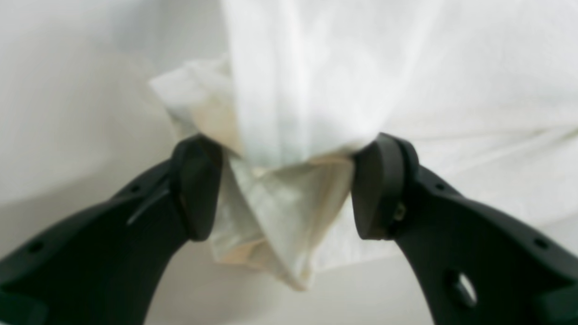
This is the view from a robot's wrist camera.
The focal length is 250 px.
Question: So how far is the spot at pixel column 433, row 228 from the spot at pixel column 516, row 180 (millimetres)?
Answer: 107

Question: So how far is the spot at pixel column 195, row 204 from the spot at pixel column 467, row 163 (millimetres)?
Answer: 130

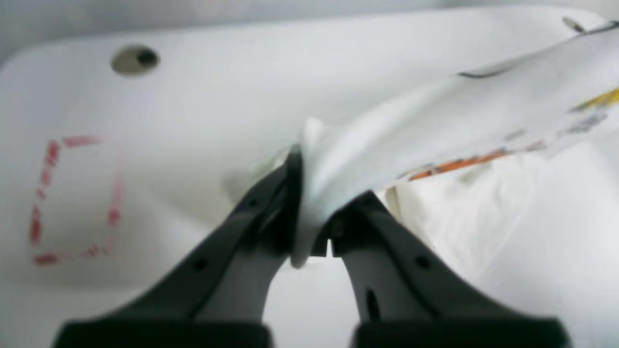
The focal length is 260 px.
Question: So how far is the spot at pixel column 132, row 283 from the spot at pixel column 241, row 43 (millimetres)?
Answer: 386

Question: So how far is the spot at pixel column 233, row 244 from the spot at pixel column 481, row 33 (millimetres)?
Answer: 588

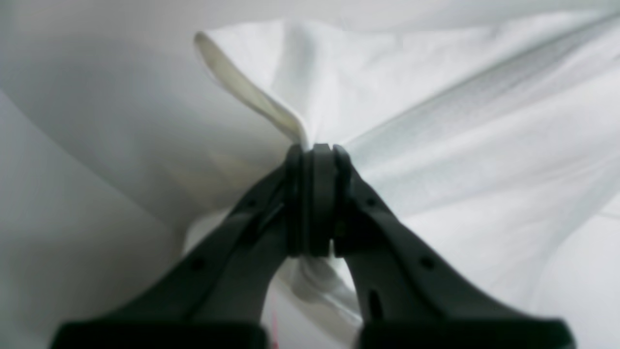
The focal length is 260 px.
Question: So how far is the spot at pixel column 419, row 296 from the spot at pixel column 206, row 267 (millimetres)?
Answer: 47

